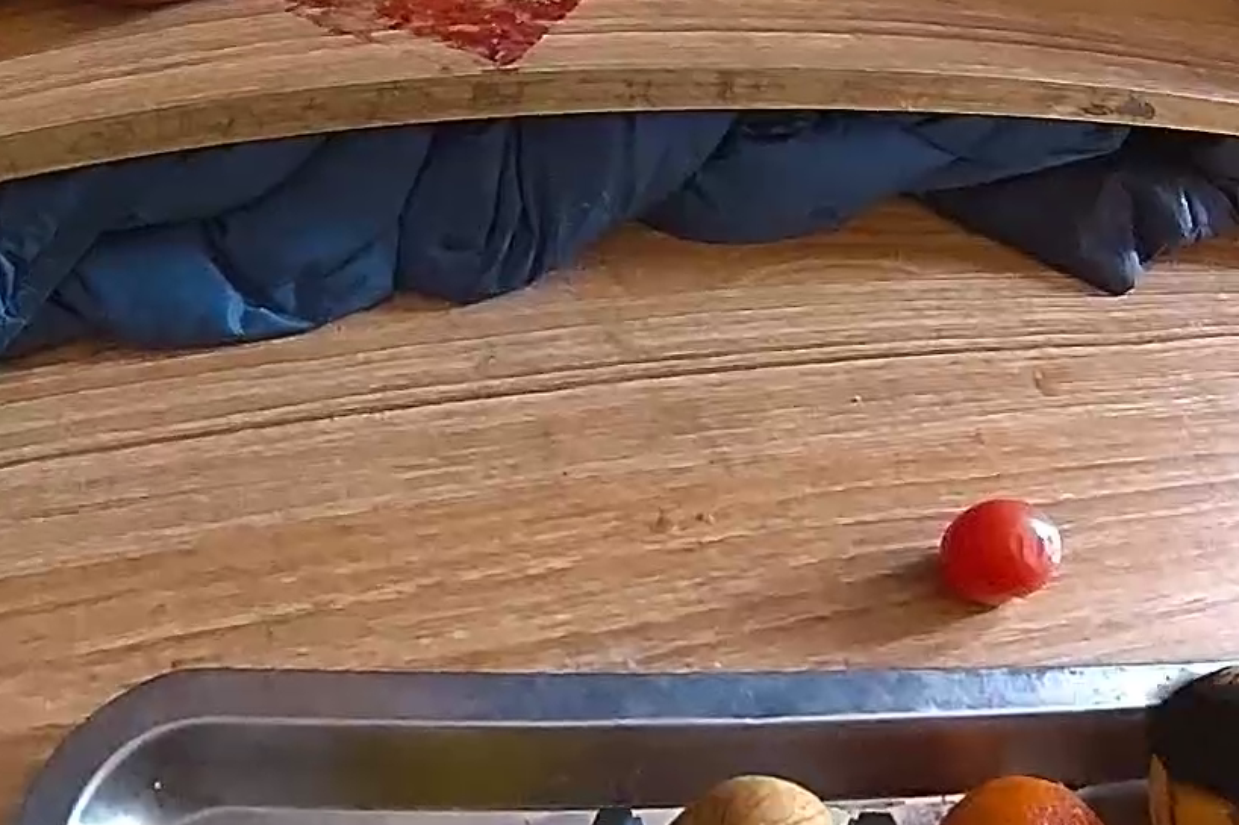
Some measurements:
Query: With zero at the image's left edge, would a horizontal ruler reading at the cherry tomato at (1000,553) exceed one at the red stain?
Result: yes
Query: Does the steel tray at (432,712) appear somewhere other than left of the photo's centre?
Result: no
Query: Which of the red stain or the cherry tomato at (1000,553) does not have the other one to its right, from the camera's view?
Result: the cherry tomato
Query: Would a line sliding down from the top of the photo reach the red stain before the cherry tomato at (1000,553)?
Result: yes
